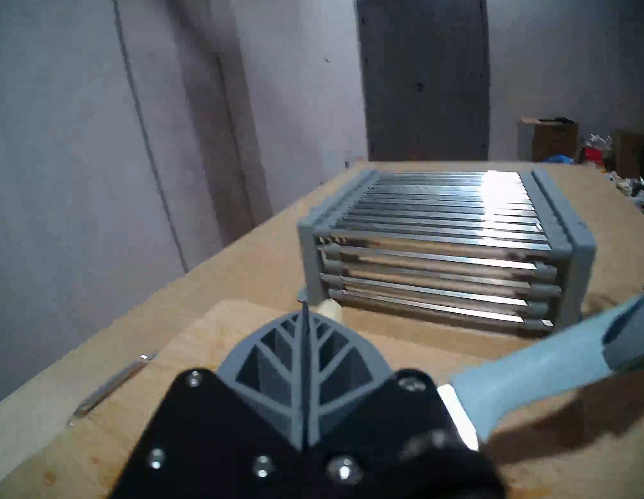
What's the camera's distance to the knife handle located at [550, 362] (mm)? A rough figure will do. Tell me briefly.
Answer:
Roughly 87mm from the viewpoint.
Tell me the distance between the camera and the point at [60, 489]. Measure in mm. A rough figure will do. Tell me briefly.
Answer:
Estimated at 136mm.
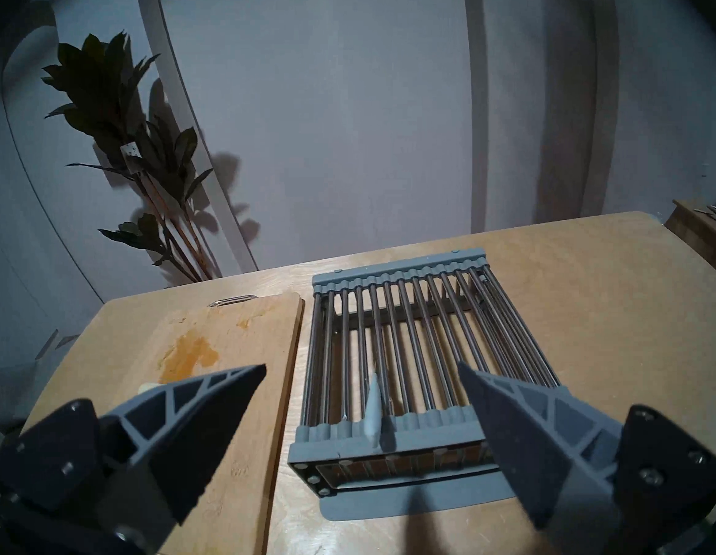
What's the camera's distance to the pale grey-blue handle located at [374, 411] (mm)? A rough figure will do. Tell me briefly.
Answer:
Roughly 192mm from the viewpoint.
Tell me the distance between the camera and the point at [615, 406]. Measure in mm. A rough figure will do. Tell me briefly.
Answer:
Estimated at 253mm.
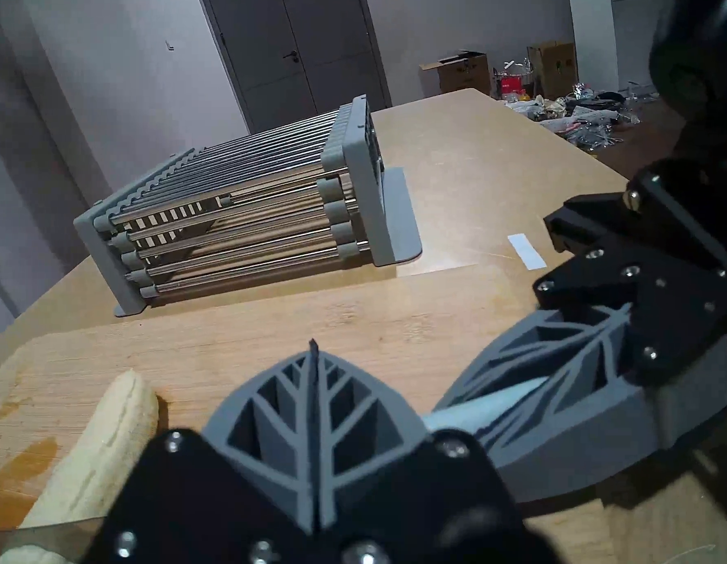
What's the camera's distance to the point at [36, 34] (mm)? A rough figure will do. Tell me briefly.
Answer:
Roughly 1342mm from the viewpoint.
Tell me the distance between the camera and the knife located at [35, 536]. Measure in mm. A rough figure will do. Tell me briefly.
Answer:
Estimated at 100mm.
